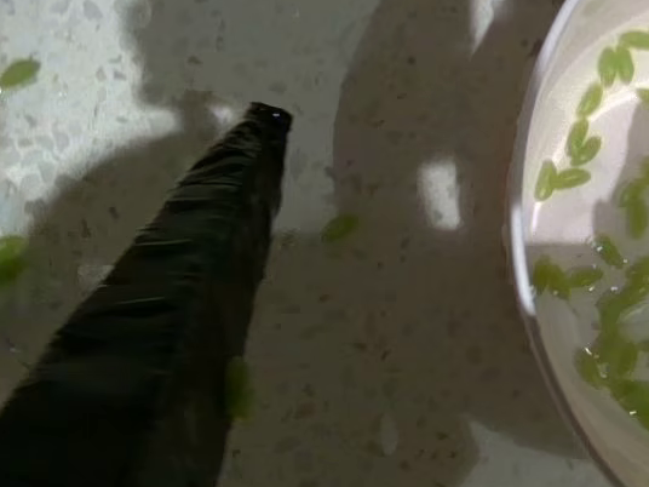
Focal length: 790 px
1. How far away from the viewer does point column 378, row 402 sit?
0.162 metres
2. Estimate depth: point column 448, row 371.
0.163 metres
3. Depth reading at point column 120, row 73?
0.160 metres
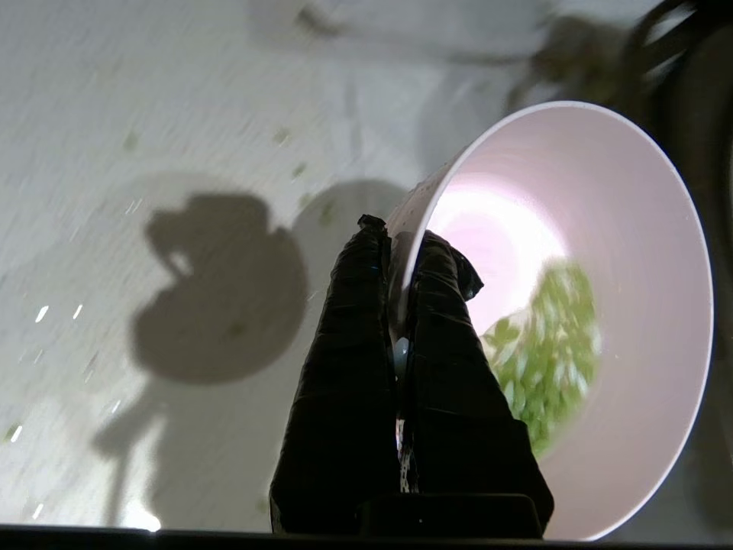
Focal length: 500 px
4. How far away from the viewer does point column 609, row 227 sit?
0.195 metres
5. Estimate depth: point column 262, row 376.
0.320 metres
6. Depth reading at point column 615, row 270?
0.199 metres
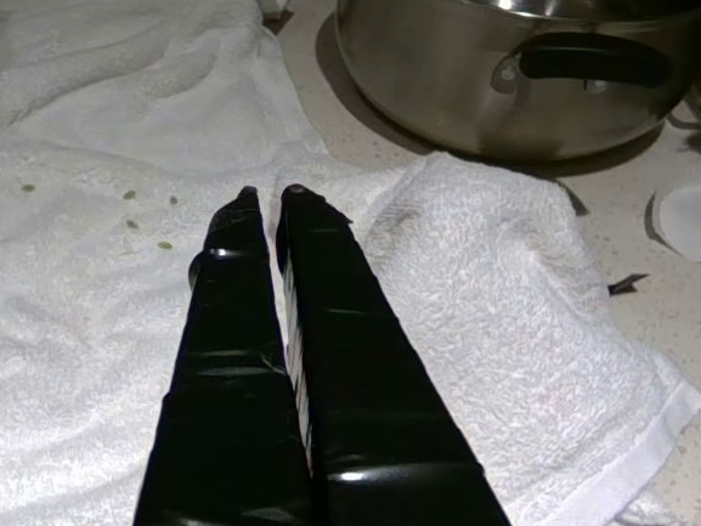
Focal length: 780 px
7. How far away from the viewer does point column 417, row 176 sit?
0.375 metres
8. Estimate depth: point column 4, row 390.
0.341 metres
9. Depth reading at point column 60, row 425?
0.334 metres
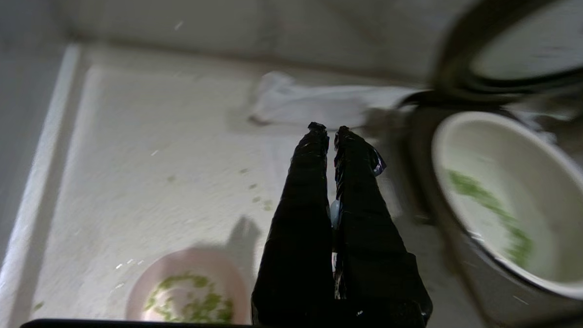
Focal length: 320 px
10. How far away from the viewer does point column 564, row 48 sit?
0.369 metres
11. Estimate depth: point column 116, row 162.
0.440 metres
12. Depth reading at point column 155, row 294?
0.357 metres
